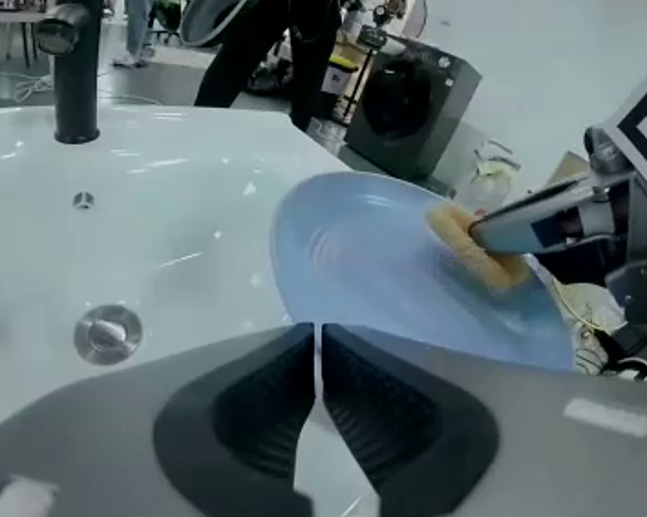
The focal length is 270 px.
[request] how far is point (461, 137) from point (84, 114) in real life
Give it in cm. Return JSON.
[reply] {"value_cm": 235.3}
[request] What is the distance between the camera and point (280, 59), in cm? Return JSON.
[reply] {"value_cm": 214.8}
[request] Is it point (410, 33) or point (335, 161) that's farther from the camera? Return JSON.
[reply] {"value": "point (410, 33)"}
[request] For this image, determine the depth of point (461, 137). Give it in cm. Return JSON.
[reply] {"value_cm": 193.9}
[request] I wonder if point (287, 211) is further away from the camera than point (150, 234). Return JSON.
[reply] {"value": false}
